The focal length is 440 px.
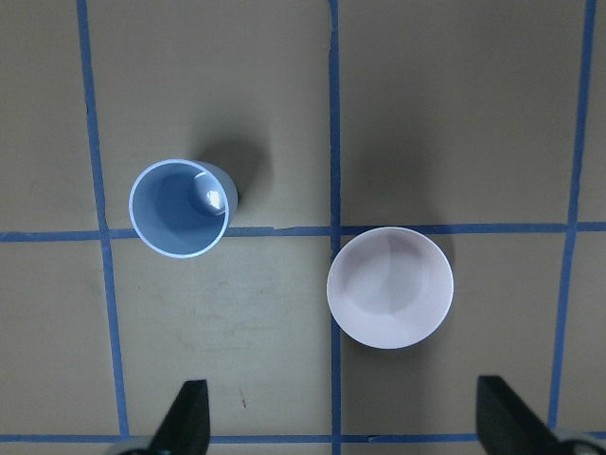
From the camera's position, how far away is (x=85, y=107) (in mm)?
432

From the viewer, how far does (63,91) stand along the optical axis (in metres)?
0.43

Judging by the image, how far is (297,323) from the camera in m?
0.47

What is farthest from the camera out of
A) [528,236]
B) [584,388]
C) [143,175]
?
[584,388]

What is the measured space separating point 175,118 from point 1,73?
0.574ft

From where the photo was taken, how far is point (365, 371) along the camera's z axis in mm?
480

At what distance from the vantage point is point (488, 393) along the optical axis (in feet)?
0.44

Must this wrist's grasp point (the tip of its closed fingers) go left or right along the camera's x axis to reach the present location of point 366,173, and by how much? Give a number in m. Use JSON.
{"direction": "right", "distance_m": 0.049}

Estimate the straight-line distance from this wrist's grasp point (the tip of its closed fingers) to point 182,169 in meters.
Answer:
0.30

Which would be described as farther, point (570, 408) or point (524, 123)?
point (570, 408)

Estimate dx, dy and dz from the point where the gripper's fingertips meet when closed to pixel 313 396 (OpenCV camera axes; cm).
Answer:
(-0.3, 12.8, 32.7)

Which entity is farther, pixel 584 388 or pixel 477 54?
pixel 584 388

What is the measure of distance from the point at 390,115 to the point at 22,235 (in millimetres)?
398

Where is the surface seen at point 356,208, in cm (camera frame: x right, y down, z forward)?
(5.2, -2.2, 44.7)

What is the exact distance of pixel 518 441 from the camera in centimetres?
11.6

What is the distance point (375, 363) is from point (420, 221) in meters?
0.16

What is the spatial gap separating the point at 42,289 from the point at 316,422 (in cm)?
33.2

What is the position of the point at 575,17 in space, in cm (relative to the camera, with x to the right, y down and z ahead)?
(25.4, -19.9, 41.0)

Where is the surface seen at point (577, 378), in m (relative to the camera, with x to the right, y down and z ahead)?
(0.296, 0.163, 0.477)

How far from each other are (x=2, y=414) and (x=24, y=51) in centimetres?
39.7

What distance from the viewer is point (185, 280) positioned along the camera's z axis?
46.5 centimetres

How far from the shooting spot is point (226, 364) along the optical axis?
481 millimetres

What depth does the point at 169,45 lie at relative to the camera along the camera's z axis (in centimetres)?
42.0

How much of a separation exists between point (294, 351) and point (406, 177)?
0.720 feet

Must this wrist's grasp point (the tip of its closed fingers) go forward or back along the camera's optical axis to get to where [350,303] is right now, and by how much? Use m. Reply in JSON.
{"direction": "forward", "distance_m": 0.301}

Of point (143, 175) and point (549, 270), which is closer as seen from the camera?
point (143, 175)

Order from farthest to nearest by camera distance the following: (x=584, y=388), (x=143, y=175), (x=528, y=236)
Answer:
(x=584, y=388), (x=528, y=236), (x=143, y=175)
